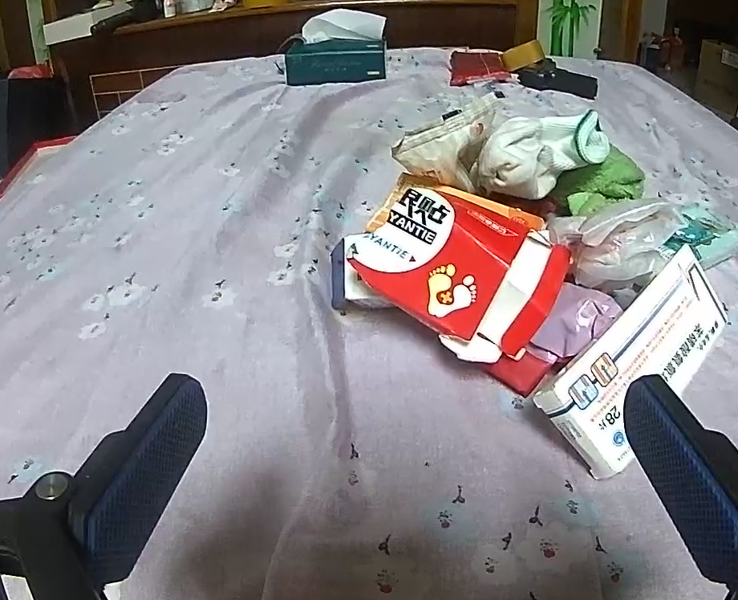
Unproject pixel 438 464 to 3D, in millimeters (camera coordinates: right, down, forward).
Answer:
(28, 70, 199)

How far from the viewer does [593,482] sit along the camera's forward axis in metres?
0.181

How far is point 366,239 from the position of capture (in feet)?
0.751

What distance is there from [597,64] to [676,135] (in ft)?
1.111

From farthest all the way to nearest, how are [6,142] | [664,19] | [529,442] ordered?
1. [664,19]
2. [6,142]
3. [529,442]

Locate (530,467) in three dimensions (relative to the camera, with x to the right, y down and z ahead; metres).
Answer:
(0.066, 0.072, 0.192)

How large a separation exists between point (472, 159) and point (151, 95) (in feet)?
2.047

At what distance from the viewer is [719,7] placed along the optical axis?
3178mm

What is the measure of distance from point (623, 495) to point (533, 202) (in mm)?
207

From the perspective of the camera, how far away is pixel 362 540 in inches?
6.75

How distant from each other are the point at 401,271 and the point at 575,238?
8.8cm

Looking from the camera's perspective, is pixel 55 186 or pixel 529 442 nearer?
pixel 529 442

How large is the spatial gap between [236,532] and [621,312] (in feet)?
0.609

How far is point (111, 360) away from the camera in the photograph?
25.9 centimetres

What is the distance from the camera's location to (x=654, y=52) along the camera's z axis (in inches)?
132.47

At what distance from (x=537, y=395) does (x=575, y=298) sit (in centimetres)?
5.7

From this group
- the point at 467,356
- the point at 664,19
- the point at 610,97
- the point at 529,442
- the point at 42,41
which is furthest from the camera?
the point at 664,19

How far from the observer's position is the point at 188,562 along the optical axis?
164 millimetres

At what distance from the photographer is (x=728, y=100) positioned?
255.9cm

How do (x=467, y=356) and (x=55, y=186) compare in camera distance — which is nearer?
(x=467, y=356)

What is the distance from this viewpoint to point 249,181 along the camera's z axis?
392mm

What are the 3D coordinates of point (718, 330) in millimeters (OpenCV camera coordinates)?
(173, 21, 203)

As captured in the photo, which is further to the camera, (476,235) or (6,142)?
(6,142)
